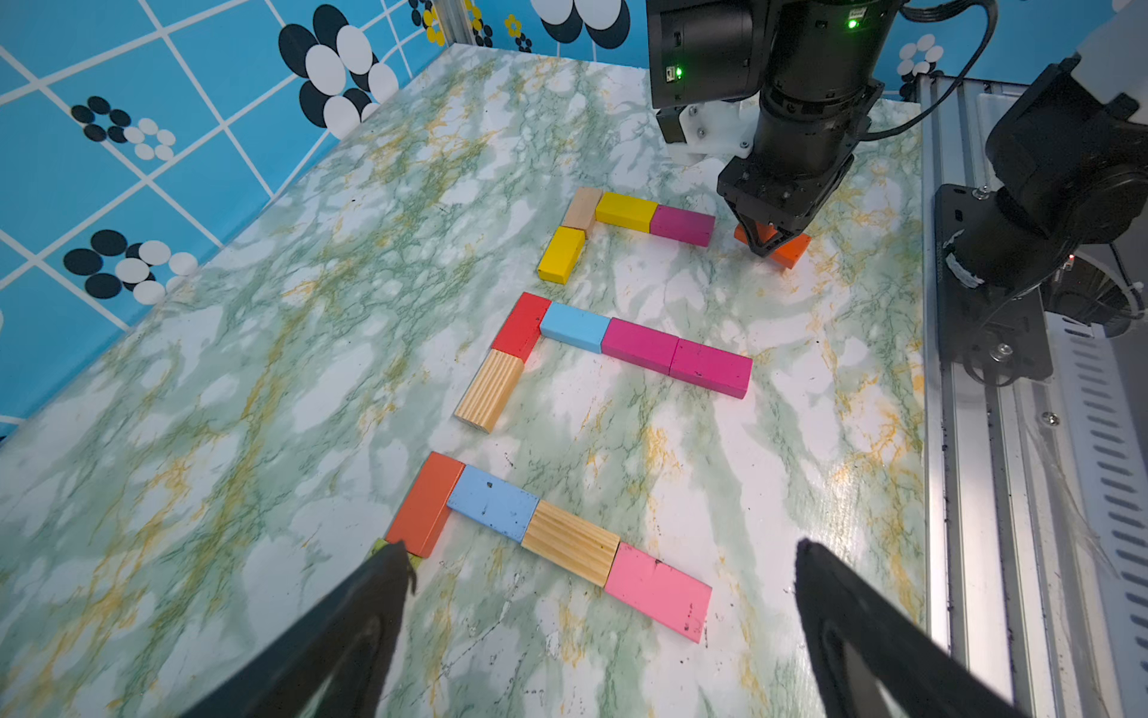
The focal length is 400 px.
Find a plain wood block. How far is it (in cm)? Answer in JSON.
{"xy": [564, 537], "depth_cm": 26.4}
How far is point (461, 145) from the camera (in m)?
0.529
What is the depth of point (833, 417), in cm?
30.6
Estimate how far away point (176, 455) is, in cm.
33.1
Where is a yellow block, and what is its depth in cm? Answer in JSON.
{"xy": [568, 243], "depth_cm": 40.1}
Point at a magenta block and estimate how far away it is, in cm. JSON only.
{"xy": [719, 370], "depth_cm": 31.7}
